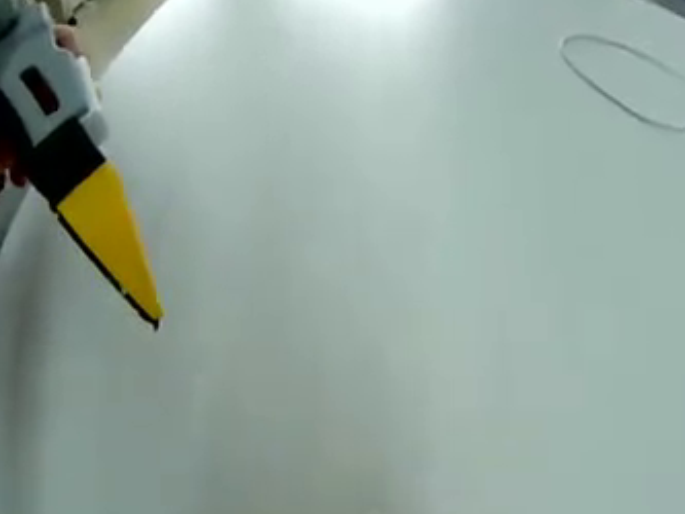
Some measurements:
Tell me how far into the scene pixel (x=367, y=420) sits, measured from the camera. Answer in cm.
15.9cm

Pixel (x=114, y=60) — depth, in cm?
33.8cm

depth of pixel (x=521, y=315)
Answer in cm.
18.3cm

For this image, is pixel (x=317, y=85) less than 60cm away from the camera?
Yes

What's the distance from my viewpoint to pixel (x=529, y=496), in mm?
138mm

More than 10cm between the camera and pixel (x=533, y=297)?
Yes

